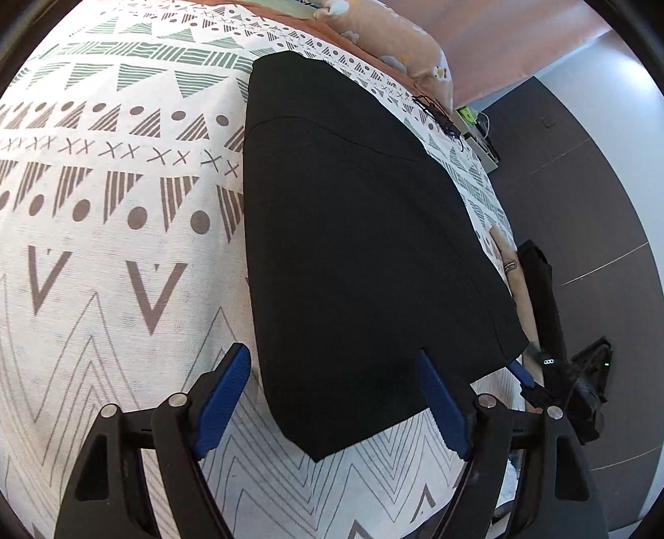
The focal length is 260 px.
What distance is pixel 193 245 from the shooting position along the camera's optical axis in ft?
0.474

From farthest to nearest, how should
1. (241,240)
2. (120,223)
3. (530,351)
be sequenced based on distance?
1. (530,351)
2. (241,240)
3. (120,223)

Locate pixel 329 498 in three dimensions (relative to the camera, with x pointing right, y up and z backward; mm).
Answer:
(-1, -152, -124)

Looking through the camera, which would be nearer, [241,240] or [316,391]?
[316,391]

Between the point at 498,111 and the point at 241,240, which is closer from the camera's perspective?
the point at 241,240

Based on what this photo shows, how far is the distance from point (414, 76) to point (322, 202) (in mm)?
885

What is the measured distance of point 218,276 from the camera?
0.148m

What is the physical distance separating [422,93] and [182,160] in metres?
0.863

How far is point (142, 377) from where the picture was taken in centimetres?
10.0

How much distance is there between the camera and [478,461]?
4.4 cm

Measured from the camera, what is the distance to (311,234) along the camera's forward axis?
163 mm

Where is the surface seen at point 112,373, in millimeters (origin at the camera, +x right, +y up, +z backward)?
(-112, -52, -90)

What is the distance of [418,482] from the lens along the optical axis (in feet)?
0.512

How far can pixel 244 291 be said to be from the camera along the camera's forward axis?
15.6 centimetres

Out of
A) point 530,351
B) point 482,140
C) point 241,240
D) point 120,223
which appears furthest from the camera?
point 482,140

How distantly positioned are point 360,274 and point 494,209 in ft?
2.100

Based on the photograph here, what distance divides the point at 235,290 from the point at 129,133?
156 millimetres

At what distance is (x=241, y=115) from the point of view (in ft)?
0.700

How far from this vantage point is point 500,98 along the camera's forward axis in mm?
1338

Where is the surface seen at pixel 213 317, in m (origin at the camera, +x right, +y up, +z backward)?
(-0.068, -0.027, -0.137)

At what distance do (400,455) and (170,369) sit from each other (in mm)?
178

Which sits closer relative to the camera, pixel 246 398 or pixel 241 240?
pixel 246 398

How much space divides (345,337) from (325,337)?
0.041 ft
